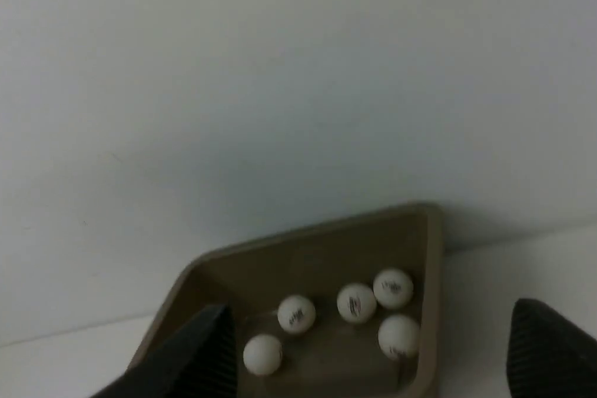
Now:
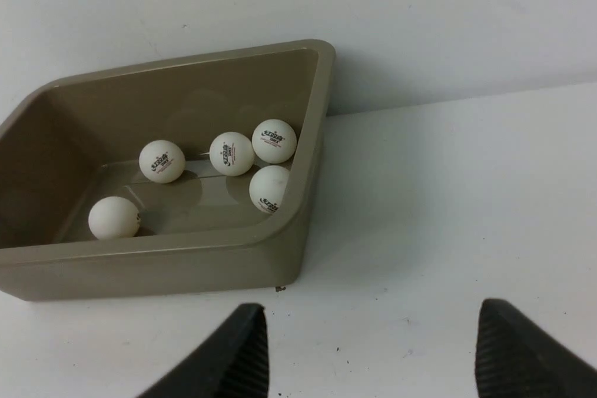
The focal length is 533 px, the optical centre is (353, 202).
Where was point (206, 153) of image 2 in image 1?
[333, 303]
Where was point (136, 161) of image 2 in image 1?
[273, 315]
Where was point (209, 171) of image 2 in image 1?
[337, 318]
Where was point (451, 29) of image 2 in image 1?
[545, 174]
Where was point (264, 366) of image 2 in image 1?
on the gripper
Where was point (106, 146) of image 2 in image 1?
[247, 302]
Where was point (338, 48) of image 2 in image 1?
[441, 201]
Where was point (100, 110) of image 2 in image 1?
[242, 274]
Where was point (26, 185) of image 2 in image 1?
hidden
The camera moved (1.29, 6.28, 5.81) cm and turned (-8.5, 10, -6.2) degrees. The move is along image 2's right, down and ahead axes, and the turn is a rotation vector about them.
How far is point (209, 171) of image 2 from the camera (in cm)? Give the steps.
In image 1: (337, 318)
Lens distortion: small
With the camera's turn undone = (337, 318) rotated by (8.5, -10, 6.2) degrees = (235, 231)
Shift in y = 231 − 171 = 60 px
Pixels from centre = 231 − 202 = 29 px
Depth = (focal length × move down − pixels from centre × move ahead) ÷ shift = (533 × 6.28 − 29 × 5.81) ÷ 60 = (3347.24 − 168.49) ÷ 60 = 3178.75 ÷ 60 = 53.0 cm
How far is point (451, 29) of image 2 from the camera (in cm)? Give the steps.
In image 1: (545, 174)
Lens distortion: small
With the camera's turn undone = (545, 174) rotated by (8.5, -10, 6.2) degrees = (453, 112)
Shift in y = 112 − 29 = 83 px
Pixels from centre = 112 − 202 = -90 px
Depth = (focal length × move down − pixels from centre × move ahead) ÷ shift = (533 × 6.28 − (-90) × 5.81) ÷ 83 = (3347.24 − (-522.9)) ÷ 83 = 3870.14 ÷ 83 = 46.6 cm
